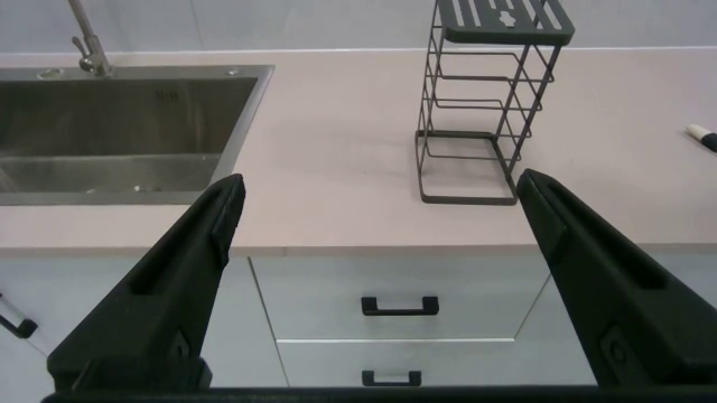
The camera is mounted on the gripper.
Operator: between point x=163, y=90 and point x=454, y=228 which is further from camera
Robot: point x=163, y=90
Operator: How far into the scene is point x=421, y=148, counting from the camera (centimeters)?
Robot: 52.7 centimeters
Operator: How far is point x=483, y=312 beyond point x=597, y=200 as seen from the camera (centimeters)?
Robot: 6.9 centimeters
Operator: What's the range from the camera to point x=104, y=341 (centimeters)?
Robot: 6.7 centimeters
